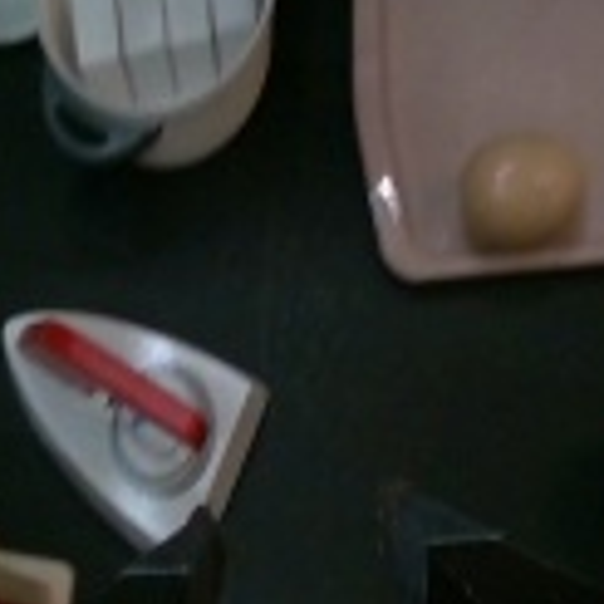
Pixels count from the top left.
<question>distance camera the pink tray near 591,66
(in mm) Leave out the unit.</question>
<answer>422</answer>
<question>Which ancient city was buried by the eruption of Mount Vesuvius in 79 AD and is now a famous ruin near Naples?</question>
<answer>That city was Pompeii.</answer>
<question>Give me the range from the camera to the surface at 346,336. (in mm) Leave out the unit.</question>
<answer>379</answer>
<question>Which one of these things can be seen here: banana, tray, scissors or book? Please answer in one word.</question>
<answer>Tray</answer>
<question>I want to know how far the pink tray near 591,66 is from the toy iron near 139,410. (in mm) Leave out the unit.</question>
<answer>275</answer>
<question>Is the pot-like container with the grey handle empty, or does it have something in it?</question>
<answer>It has something white in it.</answer>
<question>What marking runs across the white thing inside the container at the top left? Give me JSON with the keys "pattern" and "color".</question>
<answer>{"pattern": "lines", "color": "dark"}</answer>
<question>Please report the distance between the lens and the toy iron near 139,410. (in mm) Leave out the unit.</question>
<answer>321</answer>
